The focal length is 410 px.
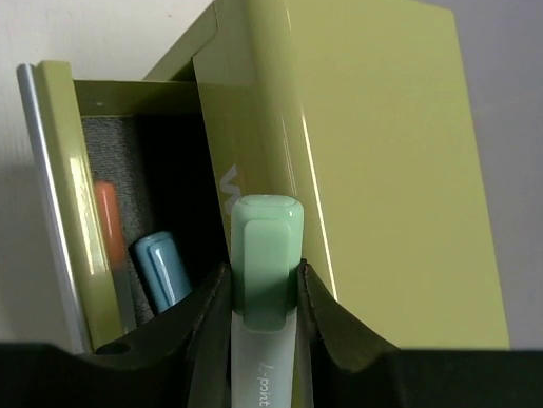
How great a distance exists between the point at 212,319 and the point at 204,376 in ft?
0.047

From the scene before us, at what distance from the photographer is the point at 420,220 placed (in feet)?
0.640

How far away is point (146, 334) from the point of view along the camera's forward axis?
0.083m

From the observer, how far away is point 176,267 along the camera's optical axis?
9.21 inches

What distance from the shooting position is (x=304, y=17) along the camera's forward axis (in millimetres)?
169

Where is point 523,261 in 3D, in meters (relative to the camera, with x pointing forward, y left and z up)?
(0.402, -0.253, -0.058)

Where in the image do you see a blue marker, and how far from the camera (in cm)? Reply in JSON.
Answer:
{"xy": [161, 269], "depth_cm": 22.9}

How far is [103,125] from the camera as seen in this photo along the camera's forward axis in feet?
0.777

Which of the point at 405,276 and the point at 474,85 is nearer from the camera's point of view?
the point at 405,276

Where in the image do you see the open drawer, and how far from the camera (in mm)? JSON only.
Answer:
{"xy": [59, 211], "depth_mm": 173}

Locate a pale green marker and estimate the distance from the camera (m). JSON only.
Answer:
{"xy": [265, 285], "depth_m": 0.132}

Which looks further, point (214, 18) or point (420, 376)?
point (214, 18)

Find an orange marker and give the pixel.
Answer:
(105,227)

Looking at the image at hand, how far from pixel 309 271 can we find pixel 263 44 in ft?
0.301

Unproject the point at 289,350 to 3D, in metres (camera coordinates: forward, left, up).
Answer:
(0.141, -0.006, -0.051)

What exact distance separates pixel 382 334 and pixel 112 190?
0.148 m

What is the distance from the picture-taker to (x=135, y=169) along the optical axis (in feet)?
0.800

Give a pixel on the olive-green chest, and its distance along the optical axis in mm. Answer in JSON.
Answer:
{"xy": [367, 148], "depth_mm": 181}

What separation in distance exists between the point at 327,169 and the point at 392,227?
0.044 meters

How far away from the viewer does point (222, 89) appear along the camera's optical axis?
0.619 feet

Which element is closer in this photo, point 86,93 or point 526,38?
point 86,93

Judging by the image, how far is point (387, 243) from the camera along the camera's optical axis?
0.180m
